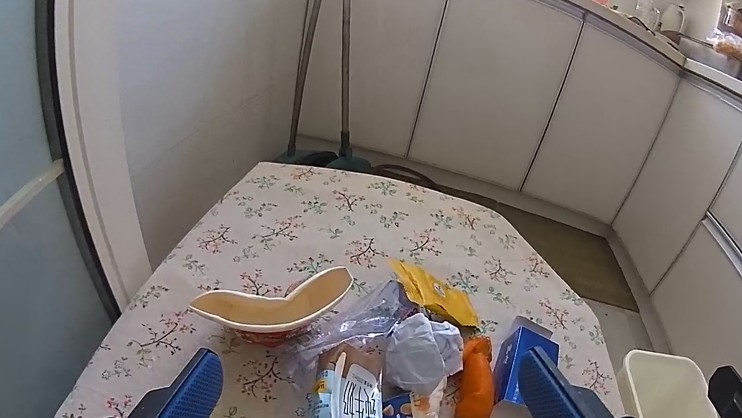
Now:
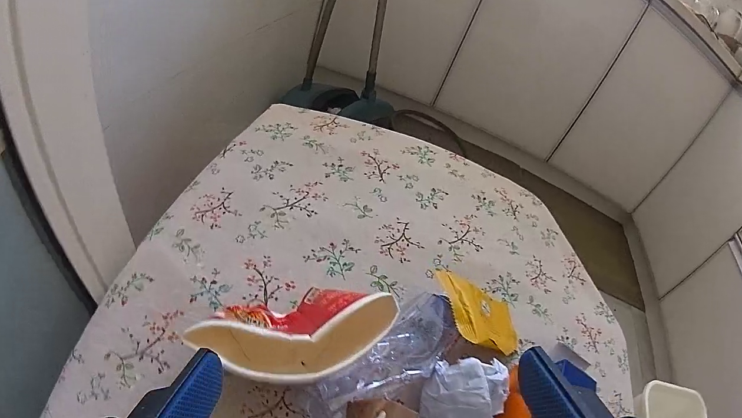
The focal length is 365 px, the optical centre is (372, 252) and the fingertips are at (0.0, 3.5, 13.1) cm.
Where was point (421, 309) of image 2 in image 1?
[384, 297]
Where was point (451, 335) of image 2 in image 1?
[409, 310]
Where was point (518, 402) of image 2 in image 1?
[476, 360]
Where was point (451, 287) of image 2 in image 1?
[401, 269]
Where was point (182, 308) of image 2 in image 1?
[191, 307]
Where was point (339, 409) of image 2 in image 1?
[312, 359]
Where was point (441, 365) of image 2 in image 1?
[396, 326]
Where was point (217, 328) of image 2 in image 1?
[216, 298]
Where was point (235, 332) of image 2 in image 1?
[229, 299]
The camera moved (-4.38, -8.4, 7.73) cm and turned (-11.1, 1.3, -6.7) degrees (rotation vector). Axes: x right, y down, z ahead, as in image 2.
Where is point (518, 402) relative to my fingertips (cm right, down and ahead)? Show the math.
Same point in image 1: (476, 360)
Lens distortion: too large to triangulate
Depth ≈ 29.1 cm
Right of the camera ≈ 13.2 cm
Down from the camera ≈ 13.6 cm
Offset = (right, down, depth) − fingertips = (13.2, 13.6, 29.1) − (0.0, 3.5, 13.1) = (13.2, 10.1, 16.0) cm
Would the fingertips close on that exact spot? no
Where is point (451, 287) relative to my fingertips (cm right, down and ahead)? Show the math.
Same point in image 1: (401, 269)
Lens distortion: small
Without the rotation = (401, 269) rotated by (11.1, -1.3, 6.7) degrees = (395, 201)
Parallax in y = 201 − 287 = -86 px
Pixels from centre = 201 − 252 = -51 px
Depth = (focal length × move down − pixels from centre × move ahead) ÷ parallax = (365 × (-8.4) − (-51) × 7.73) ÷ (-86) = (-3066 − (-394.23)) ÷ (-86) = -2671.77 ÷ (-86) = 31.1 cm
Right of the camera ≈ 6.9 cm
Down from the camera ≈ 3.1 cm
Offset = (right, down, depth) − fingertips = (6.9, 3.1, 31.1) − (0.0, 3.5, 13.1) = (6.9, -0.4, 18.0) cm
Would the fingertips close on that exact spot? no
